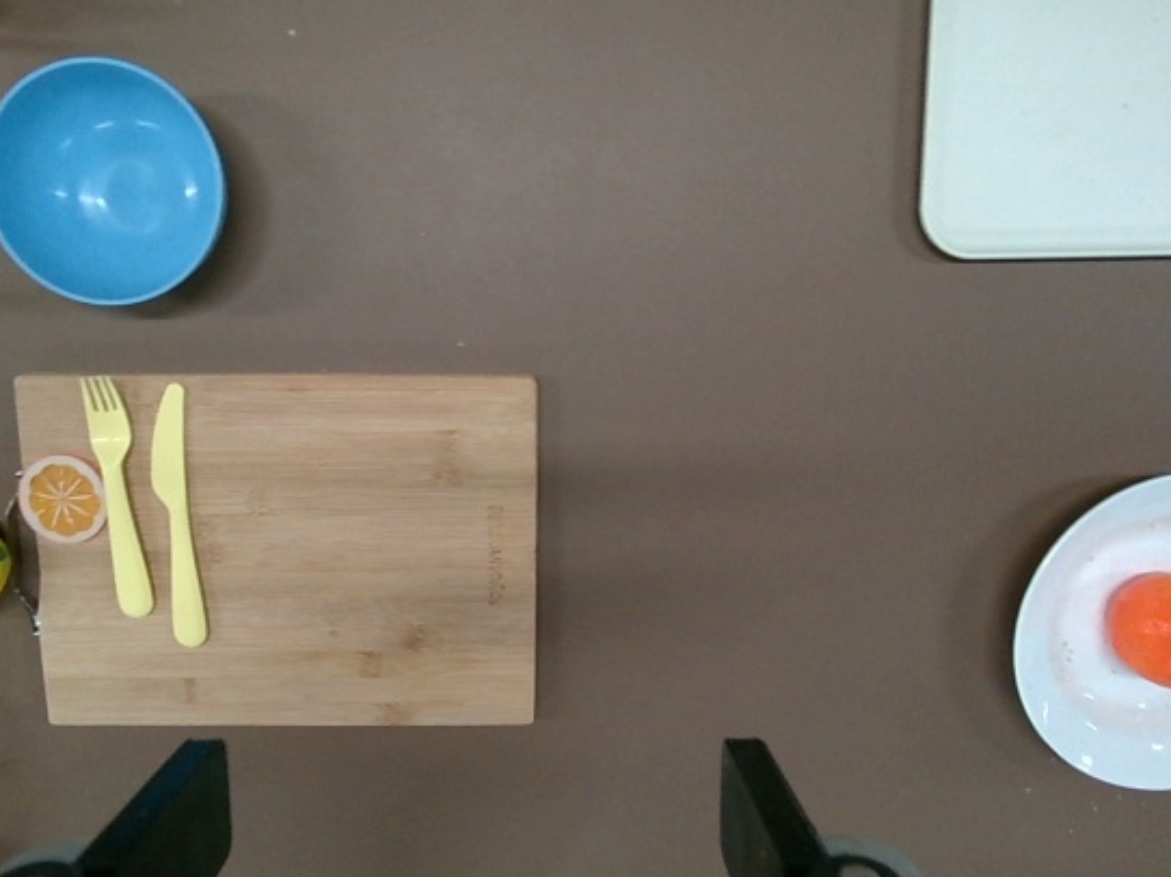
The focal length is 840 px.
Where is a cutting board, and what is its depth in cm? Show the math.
Pixel: (286, 547)
Edge pixels: (22, 549), (536, 549)
Size in the image = 536 − 22 = 514 px
Actual size ≈ 33.9 cm
Distance from the camera = focal length × actual size ÷ size in the image = 840 × 33.9 ÷ 514 = 55.4 cm
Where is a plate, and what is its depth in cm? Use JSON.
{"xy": [1085, 638], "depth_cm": 58.1}
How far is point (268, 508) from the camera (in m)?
0.540
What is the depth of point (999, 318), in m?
0.544
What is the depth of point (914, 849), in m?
0.605
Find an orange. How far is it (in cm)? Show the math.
Pixel: (1163, 631)
Edge pixels: (1159, 573), (1159, 683)
Size in the image = 683 − 573 = 110 px
Actual size ≈ 7.2 cm
Distance from the camera = focal length × actual size ÷ size in the image = 840 × 7.2 ÷ 110 = 55.0 cm
